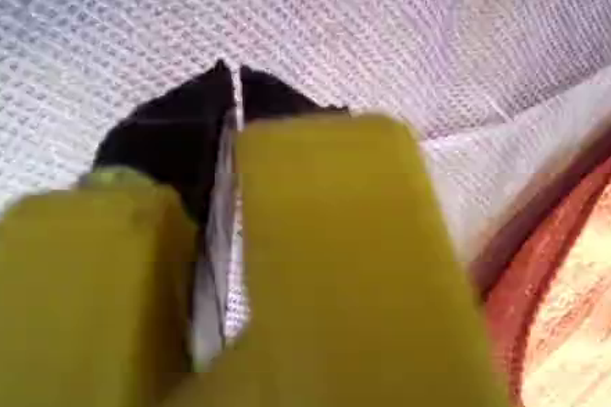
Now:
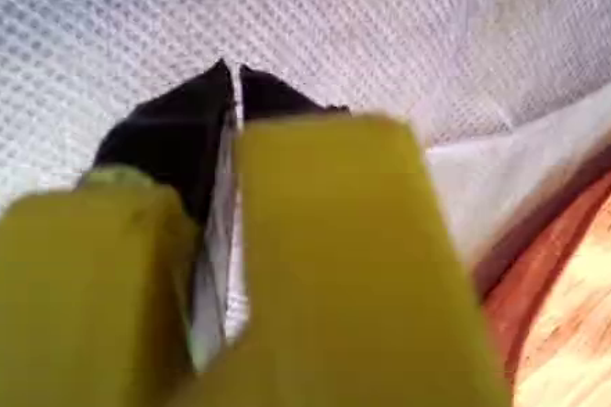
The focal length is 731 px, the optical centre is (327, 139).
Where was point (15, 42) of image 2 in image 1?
out of view
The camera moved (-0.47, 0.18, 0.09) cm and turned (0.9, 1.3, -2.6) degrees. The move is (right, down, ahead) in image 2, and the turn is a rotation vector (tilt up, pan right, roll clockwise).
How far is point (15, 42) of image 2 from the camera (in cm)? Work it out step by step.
Match in image 1: out of view, so can't triangulate
Estimated depth ≈ 7.9 cm
